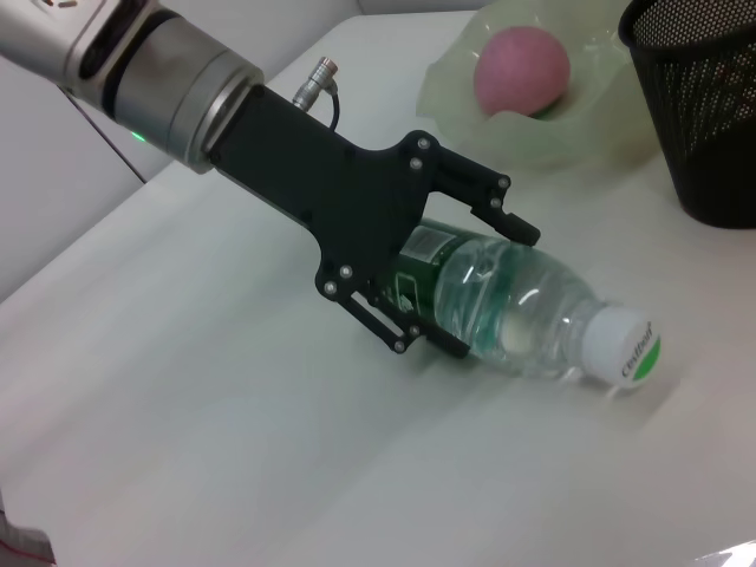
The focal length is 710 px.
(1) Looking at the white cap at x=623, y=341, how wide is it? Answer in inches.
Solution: 1.3 inches
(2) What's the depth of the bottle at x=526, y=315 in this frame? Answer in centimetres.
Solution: 30.3 centimetres
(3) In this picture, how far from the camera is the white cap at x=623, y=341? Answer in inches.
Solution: 11.0 inches
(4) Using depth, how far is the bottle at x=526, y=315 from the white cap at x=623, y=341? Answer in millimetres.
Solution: 42 millimetres
